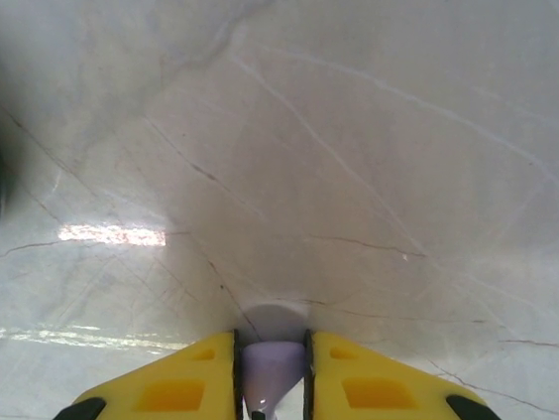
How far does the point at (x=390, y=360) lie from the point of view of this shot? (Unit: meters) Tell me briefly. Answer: I'd say 0.074 m.
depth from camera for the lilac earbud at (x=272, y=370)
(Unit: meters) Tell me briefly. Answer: Close to 0.083 m.
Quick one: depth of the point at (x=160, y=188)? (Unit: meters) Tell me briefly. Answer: Looks like 0.074 m.
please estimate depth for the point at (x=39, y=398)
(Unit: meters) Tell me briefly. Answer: 0.103 m from the camera.
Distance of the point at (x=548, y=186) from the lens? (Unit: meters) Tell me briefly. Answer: Its depth is about 0.074 m.
